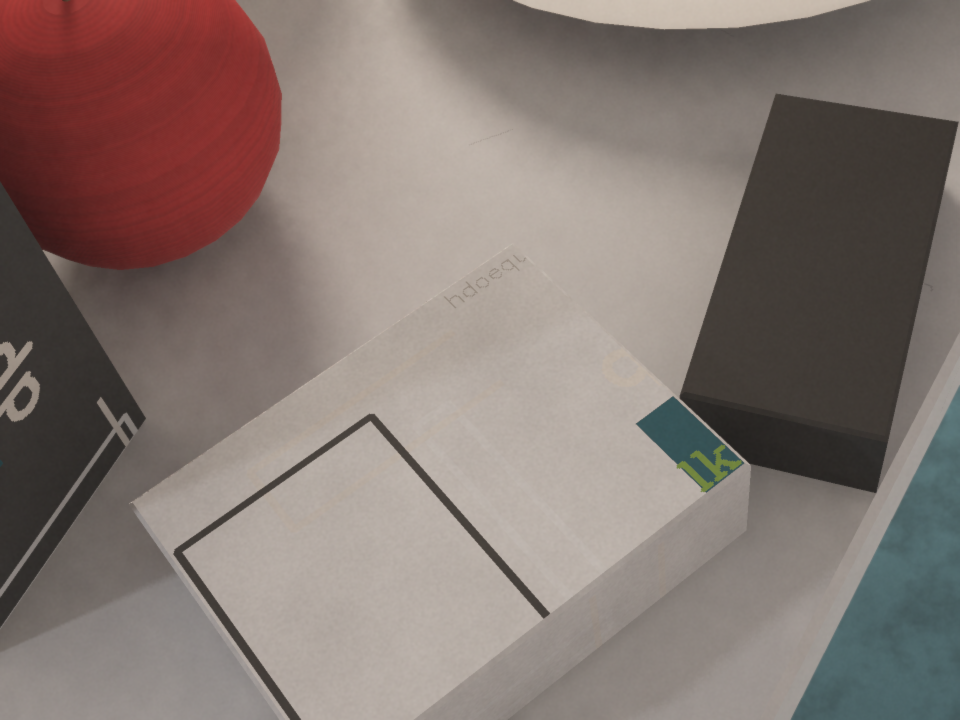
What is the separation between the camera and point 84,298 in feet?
1.054

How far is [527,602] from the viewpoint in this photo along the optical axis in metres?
0.235

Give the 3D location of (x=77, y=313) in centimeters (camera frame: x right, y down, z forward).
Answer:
(-7.8, -0.9, 26.6)

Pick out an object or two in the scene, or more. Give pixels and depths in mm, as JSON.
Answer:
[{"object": "box", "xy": [449, 509], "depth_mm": 247}]

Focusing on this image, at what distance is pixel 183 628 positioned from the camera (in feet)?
0.887

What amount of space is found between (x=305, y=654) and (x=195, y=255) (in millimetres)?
122

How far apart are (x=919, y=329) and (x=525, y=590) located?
0.356 ft

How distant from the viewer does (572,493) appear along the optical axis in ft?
0.807

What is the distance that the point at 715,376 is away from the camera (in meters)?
0.263

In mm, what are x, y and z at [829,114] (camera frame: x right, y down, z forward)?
(75, -53, 297)

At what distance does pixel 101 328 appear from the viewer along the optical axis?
31.6 centimetres

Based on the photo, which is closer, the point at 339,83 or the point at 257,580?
the point at 257,580

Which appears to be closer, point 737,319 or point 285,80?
point 737,319

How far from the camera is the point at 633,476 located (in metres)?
0.246

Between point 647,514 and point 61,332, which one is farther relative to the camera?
point 61,332

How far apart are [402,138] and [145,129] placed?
3.08 inches

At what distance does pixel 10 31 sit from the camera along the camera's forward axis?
28.0 cm

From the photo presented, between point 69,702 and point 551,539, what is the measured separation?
0.100 metres
